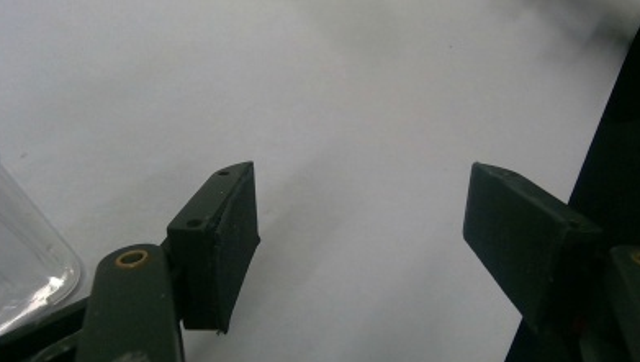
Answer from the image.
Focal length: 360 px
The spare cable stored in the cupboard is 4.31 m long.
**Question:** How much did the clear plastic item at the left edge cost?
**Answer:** Can't tell from the photo

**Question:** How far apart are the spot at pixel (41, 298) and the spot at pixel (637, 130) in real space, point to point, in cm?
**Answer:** About 38 cm.

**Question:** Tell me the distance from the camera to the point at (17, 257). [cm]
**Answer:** About 11 cm.

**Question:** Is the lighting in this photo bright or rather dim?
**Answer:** Rather dim

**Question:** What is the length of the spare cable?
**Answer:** 4.31 m

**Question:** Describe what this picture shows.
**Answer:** Two dark gripper fingers are held apart over a plain pale surface, with part of a clear, shiny object at the left edge and a black area at the right.

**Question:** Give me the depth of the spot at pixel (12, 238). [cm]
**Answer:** About 11 cm.

